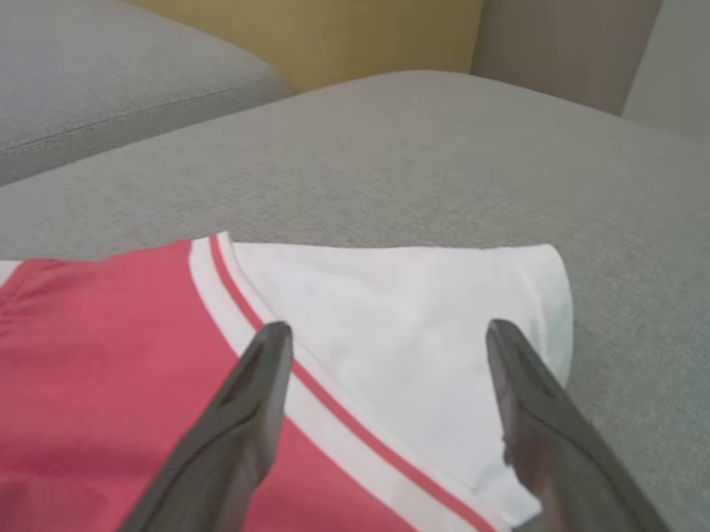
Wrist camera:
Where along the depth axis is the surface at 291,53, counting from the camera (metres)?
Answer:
roughly 0.645 metres
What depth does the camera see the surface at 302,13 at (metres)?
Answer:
roughly 0.611 metres
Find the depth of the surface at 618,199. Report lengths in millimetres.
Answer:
roughly 310 millimetres
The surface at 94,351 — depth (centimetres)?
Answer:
roughly 16.8 centimetres
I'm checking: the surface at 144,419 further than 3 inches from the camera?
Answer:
yes
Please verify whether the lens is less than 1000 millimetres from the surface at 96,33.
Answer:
yes
